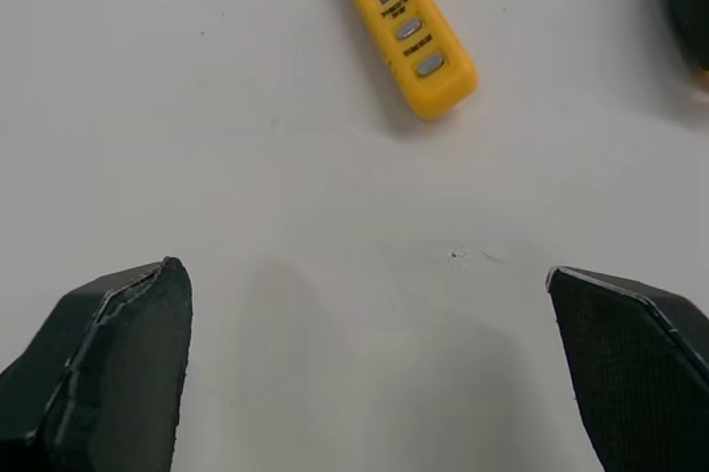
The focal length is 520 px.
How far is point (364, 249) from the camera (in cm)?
13.0
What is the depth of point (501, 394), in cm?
10.5
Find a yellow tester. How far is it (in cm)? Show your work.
Pixel: (430, 65)
Edges: (387, 59), (448, 25)
Size in the image = √((448 - 387)² + (59 - 25)²) = 70 px
Actual size ≈ 1.8 cm
Distance from the camera = focal length × actual size / size in the image = 520 × 1.8 / 70 = 13.4 cm
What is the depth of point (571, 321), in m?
0.090
